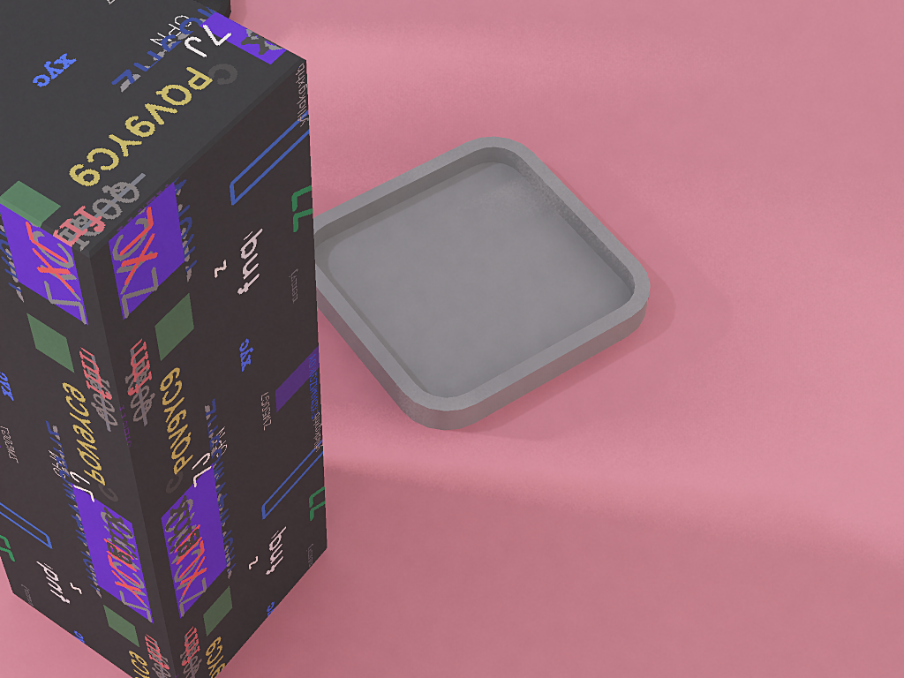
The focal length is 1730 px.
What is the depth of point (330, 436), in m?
0.558
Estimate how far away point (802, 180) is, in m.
0.632
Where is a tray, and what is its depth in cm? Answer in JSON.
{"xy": [473, 282], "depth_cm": 59.4}
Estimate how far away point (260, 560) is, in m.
0.490
